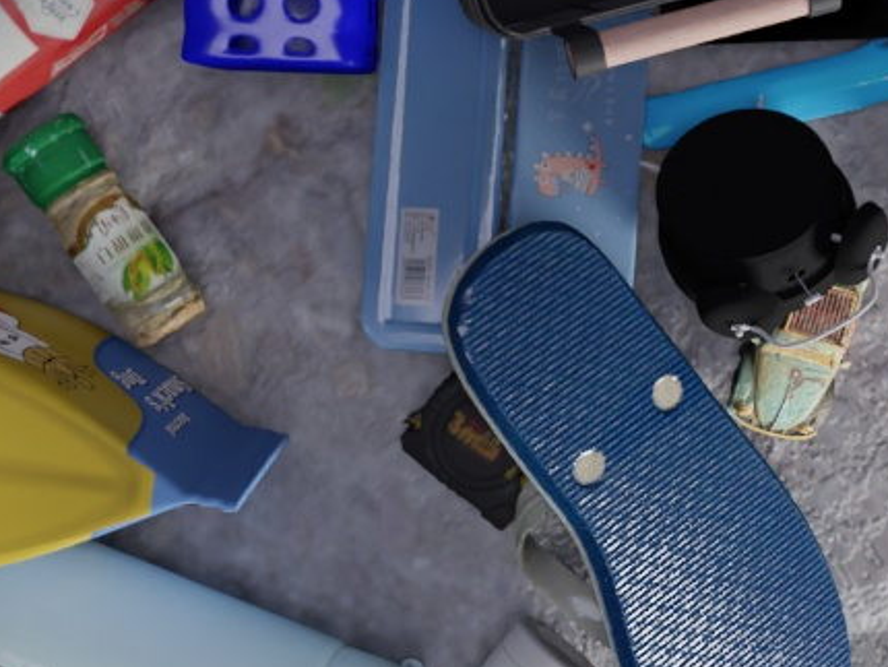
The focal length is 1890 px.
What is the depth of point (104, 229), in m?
0.845
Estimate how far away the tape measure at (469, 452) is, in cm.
86.2
